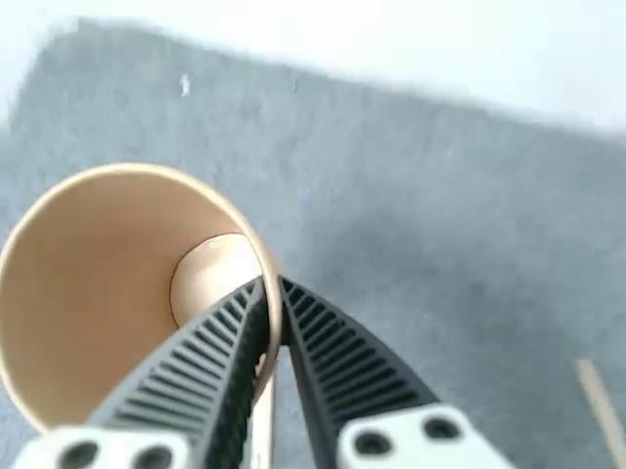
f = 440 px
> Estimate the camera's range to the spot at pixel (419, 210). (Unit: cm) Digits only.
33.9
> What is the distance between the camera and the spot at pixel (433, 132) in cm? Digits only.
36.7
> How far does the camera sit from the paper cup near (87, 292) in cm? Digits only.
16.4
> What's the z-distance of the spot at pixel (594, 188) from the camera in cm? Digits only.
33.7
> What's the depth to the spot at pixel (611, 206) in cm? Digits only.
32.9
